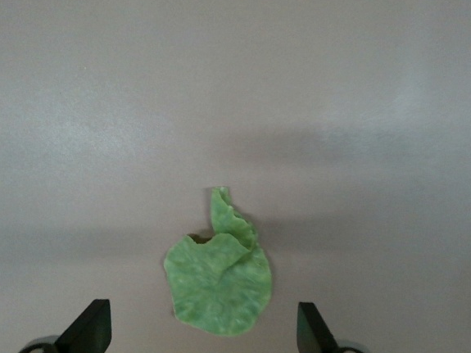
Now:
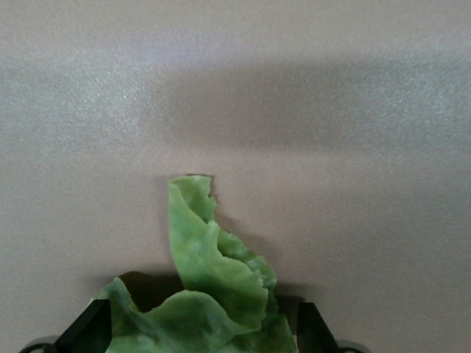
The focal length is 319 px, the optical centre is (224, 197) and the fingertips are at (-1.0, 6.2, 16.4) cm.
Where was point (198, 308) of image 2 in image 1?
[225, 241]
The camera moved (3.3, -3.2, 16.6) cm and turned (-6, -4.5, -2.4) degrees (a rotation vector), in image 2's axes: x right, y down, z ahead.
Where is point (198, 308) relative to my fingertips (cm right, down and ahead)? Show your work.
Same point in image 1: (225, 241)
Lens distortion: small
Corrected for the turn = (225, 241) rotated by (6, 4.5, 2.4) degrees = (249, 208)
Parallax in y = 208 − 308 = -100 px
Pixels from centre = 208 − 197 = 11 px
Depth = (focal length × move down − pixels from centre × move ahead) / parallax = (319 × (-3.2) − 11 × 16.6) / (-100) = (-1020.8 − 182.6) / (-100) = -1203.4 / (-100) = 12.0 cm
Right of the camera = (x − centre x) × depth / focal length = (198 − 224) × 12.0 / 319 = -1.0 cm
Down from the camera = (y − centre y) × depth / focal length = (308 − 197) × 12.0 / 319 = 4.2 cm
Offset = (right, down, depth) − fingertips = (-1.0, 4.2, 12.0) − (-1.0, 6.2, 16.4) = (0.0, -2.0, -4.4) cm
Would closing now pinch that exact spot? no
